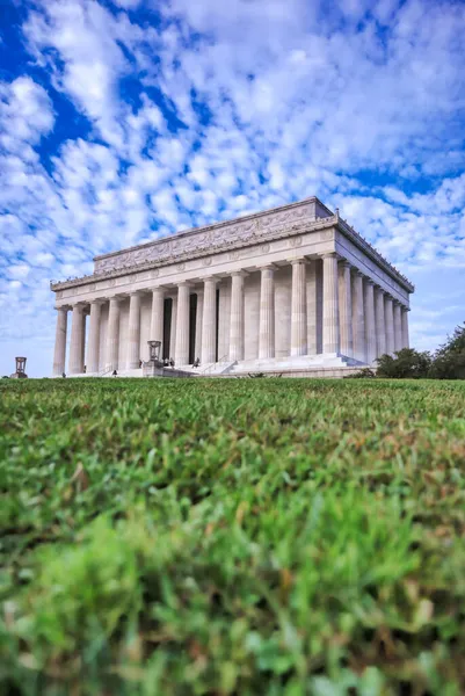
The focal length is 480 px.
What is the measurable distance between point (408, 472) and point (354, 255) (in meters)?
40.2

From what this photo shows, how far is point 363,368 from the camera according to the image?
101ft

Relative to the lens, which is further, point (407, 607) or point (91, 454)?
point (91, 454)

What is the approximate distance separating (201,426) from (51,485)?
158cm

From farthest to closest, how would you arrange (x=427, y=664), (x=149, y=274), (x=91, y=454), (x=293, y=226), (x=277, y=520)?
1. (x=149, y=274)
2. (x=293, y=226)
3. (x=91, y=454)
4. (x=277, y=520)
5. (x=427, y=664)

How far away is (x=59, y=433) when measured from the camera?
3498mm

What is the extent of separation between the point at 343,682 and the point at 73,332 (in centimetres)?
5602

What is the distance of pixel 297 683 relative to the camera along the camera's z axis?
3.77 feet

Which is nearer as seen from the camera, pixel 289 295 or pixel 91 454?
pixel 91 454

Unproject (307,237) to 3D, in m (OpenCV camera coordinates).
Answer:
(6.03, -8.85, 38.22)

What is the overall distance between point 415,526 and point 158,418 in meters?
2.76

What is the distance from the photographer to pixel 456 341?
31.8 meters

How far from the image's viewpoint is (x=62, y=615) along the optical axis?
4.46 feet

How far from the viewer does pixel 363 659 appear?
1332mm

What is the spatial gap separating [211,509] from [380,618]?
3.17 feet

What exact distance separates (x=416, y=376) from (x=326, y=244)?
47.8 ft

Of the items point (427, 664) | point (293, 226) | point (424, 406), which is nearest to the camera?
point (427, 664)

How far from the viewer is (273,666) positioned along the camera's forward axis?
1244mm

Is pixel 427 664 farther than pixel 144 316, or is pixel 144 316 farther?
pixel 144 316

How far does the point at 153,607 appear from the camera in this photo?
1.46 m

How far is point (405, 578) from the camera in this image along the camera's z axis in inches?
60.8

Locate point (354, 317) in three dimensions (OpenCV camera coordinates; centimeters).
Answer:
(1069, -270, 4197)

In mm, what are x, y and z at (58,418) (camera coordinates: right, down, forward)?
(-1541, 621, 4234)
